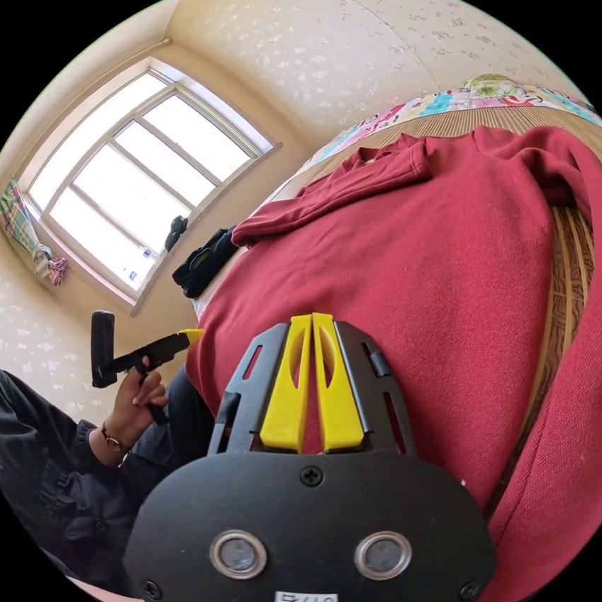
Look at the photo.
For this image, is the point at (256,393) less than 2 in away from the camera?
no
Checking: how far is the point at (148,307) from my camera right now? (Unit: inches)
52.0 in, roughly.
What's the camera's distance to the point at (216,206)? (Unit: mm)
1453 mm or so.
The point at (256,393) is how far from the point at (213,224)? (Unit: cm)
Straight line: 168.2 cm.
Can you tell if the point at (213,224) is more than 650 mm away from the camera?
yes
